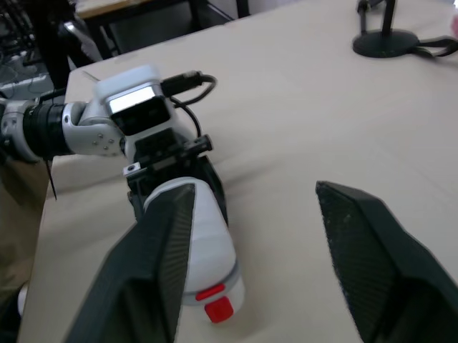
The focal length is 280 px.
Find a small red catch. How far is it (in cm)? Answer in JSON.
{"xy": [214, 304], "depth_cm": 16.6}
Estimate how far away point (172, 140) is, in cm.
23.3
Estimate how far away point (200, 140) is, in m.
0.235
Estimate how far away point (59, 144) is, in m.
0.298
